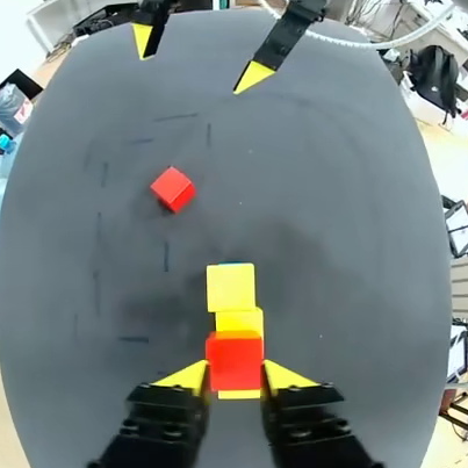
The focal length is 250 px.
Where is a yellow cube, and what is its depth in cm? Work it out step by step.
Pixel: (231, 292)
Edge pixels: (207, 288), (254, 288)
Apparent span = 254 - 207 = 47 px
True span: about 3.0 cm
Depth = focal length * true span / apparent span = 250 * 3.0 / 47 = 16.0 cm
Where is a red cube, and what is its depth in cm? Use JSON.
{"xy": [172, 187], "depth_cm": 22.3}
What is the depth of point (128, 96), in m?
0.27
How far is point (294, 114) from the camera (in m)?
0.27
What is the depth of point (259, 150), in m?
0.26
